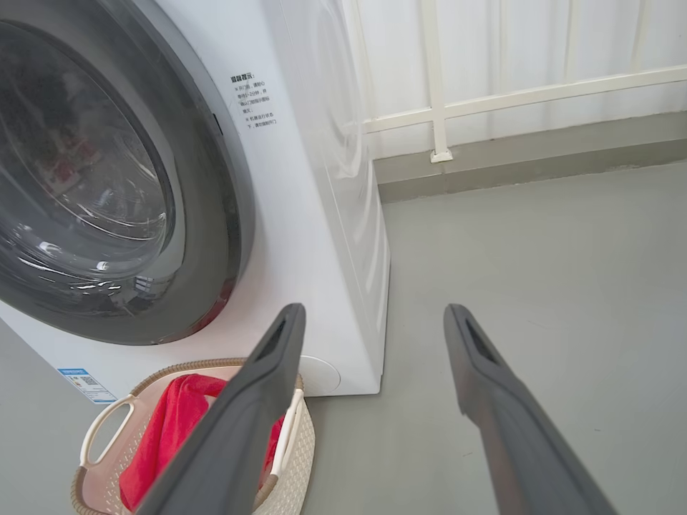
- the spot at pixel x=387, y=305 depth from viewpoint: 745 mm
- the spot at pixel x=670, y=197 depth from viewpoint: 815 mm
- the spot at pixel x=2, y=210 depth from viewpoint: 474 mm
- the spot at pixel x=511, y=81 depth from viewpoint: 1096 mm
